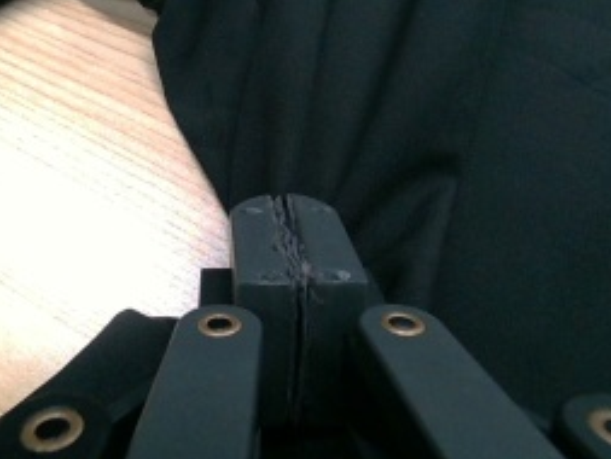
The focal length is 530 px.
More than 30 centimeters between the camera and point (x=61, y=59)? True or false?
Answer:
False.
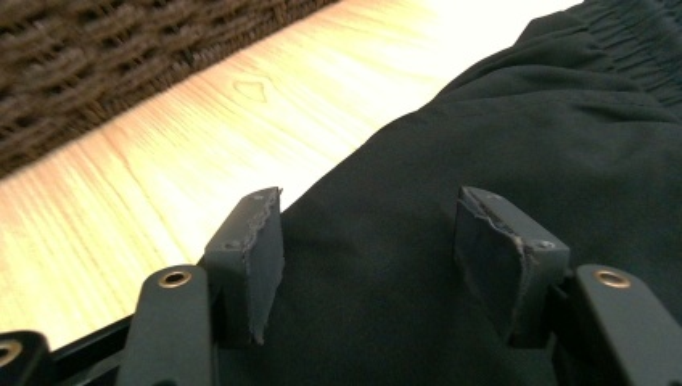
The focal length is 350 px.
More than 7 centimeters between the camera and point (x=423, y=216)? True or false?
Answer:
True.
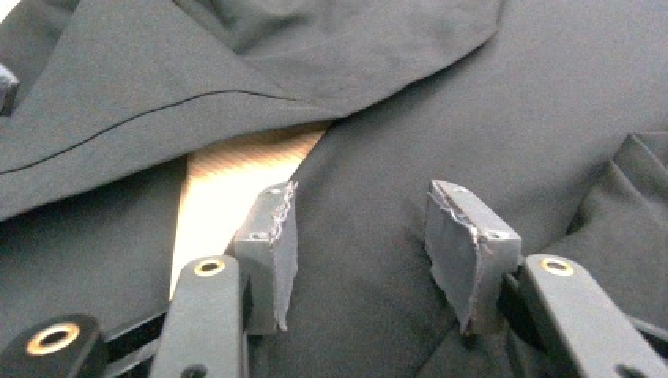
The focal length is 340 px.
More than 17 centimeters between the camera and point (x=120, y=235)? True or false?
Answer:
False.
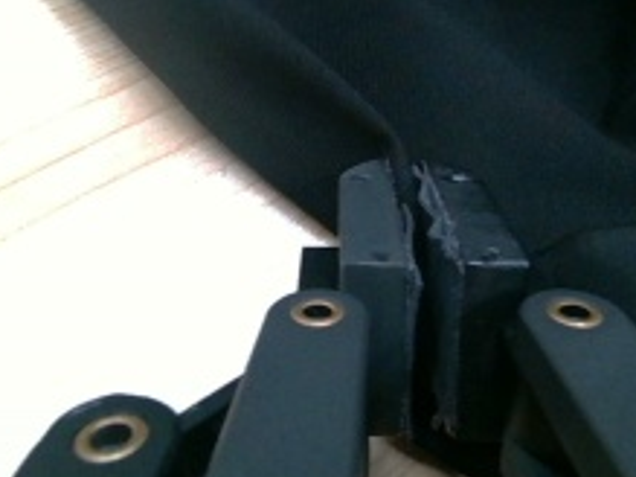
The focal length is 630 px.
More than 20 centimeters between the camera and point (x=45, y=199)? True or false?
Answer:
False.
